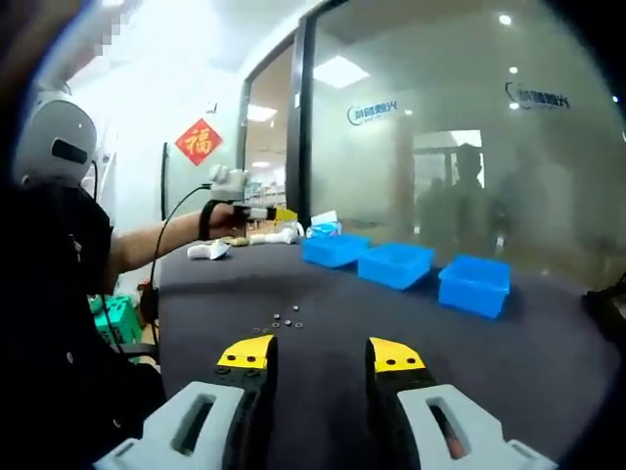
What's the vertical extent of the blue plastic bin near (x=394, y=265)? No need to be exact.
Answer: Around 5 centimetres.
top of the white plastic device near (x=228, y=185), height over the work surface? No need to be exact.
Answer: Around 22 centimetres.
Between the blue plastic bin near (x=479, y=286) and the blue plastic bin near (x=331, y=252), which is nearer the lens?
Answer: The blue plastic bin near (x=479, y=286).
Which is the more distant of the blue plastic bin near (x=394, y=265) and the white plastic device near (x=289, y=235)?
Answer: The white plastic device.
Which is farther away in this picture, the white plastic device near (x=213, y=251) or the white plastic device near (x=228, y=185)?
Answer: The white plastic device near (x=213, y=251).
